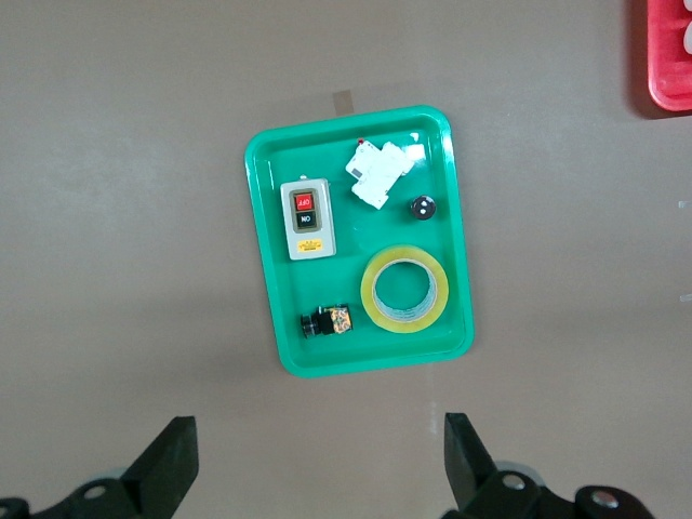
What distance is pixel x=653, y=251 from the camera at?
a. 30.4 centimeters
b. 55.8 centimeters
b
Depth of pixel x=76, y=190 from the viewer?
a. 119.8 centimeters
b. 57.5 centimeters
b
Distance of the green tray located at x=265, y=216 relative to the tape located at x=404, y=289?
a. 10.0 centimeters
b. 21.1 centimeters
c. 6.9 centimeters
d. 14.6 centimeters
b
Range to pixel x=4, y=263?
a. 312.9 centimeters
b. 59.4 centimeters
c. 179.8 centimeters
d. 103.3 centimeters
b
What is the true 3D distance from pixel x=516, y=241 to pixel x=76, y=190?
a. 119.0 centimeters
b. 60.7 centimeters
b
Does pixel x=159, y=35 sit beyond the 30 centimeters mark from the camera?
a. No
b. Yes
b
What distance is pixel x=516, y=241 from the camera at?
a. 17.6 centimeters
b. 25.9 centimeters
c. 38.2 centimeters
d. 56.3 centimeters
d
